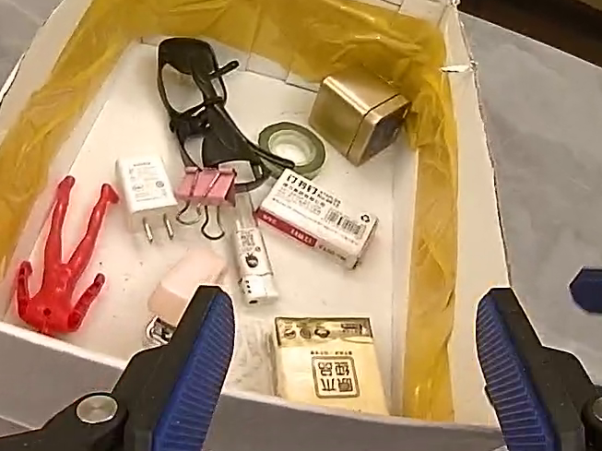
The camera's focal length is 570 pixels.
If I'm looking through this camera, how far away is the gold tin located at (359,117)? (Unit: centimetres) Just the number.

38.7

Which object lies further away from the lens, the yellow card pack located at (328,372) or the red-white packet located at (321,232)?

red-white packet

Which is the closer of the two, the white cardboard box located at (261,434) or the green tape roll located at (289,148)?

white cardboard box

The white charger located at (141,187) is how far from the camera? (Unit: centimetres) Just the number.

31.4

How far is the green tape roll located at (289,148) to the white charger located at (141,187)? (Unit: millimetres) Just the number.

118

